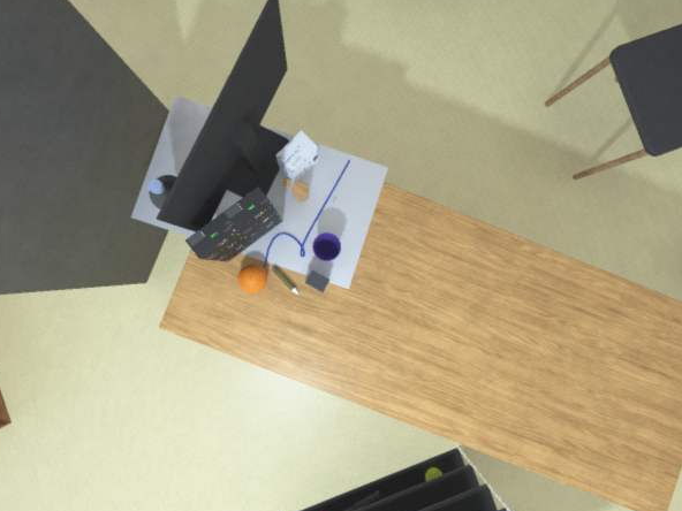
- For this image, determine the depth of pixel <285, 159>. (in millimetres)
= 1066
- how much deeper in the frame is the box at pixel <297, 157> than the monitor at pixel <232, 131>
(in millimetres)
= 154
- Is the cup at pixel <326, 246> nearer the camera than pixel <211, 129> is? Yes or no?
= No
